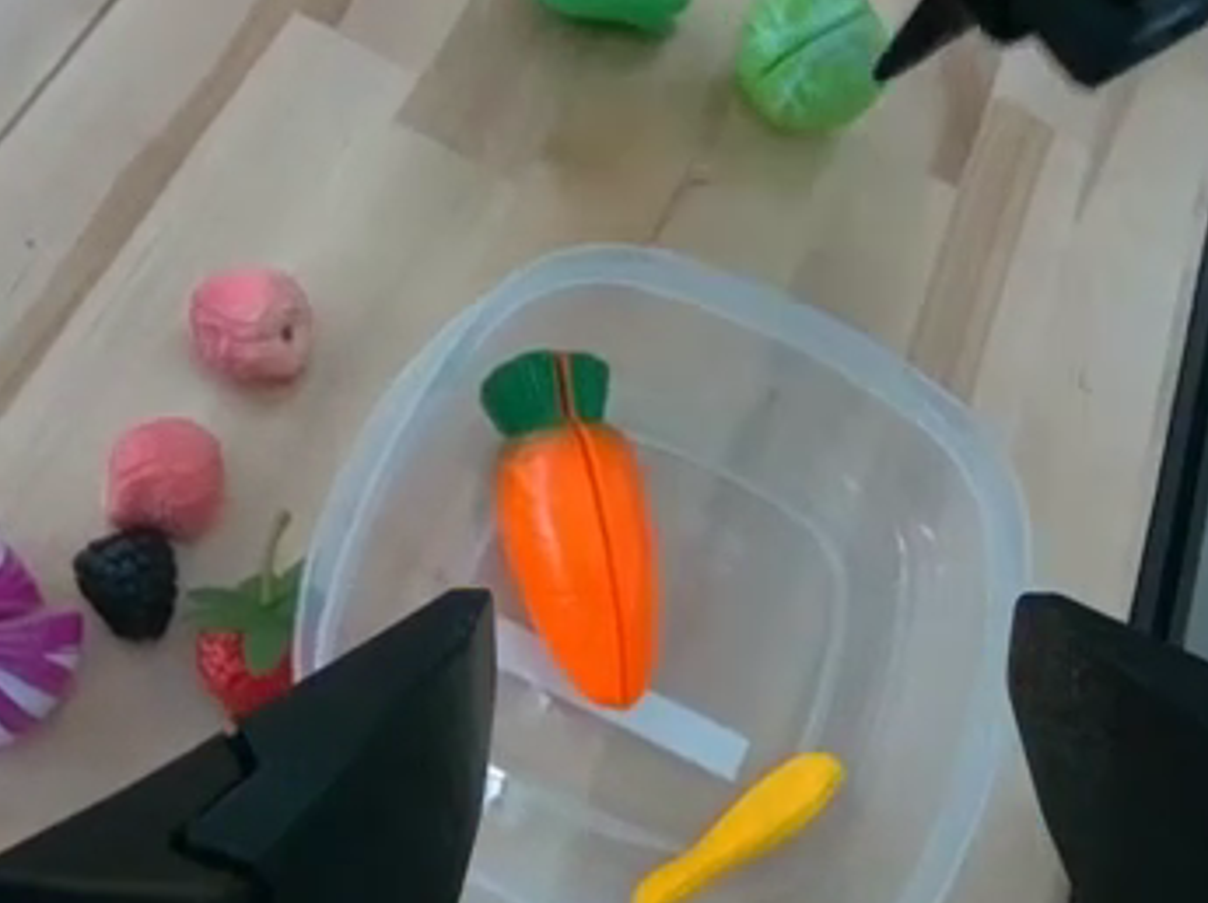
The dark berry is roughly 0.9 inches across.
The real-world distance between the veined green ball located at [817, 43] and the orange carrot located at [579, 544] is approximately 7.4 inches.
